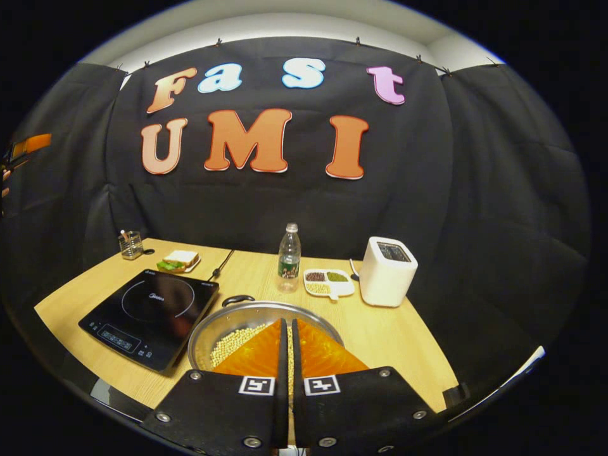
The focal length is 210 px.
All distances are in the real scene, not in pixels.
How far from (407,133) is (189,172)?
943 millimetres

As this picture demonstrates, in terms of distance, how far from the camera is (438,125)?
26.25 inches

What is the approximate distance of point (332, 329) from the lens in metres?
0.343

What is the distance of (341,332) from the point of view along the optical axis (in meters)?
0.399

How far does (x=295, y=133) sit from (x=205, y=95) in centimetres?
45.2

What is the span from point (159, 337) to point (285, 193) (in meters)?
0.682

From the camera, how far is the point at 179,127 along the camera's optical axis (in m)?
0.642

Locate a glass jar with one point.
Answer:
[131, 244]

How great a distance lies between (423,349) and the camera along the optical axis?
323 millimetres

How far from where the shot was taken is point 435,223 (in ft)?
2.599

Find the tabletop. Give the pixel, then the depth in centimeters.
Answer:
[399, 342], 35.7 centimeters

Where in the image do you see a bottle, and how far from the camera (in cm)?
[289, 256], 50.6 cm

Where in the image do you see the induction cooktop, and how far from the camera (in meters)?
(149,316), 0.284 meters

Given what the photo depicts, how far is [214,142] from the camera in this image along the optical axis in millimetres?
682

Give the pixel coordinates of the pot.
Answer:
[235,322]

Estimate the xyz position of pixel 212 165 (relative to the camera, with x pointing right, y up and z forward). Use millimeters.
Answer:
(-358, 285, 711)

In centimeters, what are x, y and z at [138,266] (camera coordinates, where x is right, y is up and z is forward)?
(-56.9, -15.1, 51.3)

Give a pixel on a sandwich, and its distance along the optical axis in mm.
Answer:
(180, 260), 551 mm

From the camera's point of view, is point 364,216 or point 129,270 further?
point 364,216

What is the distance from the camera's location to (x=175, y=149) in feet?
2.207

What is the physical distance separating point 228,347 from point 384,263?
40.6cm

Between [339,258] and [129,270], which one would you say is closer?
[129,270]

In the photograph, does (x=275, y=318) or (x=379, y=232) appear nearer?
(x=275, y=318)
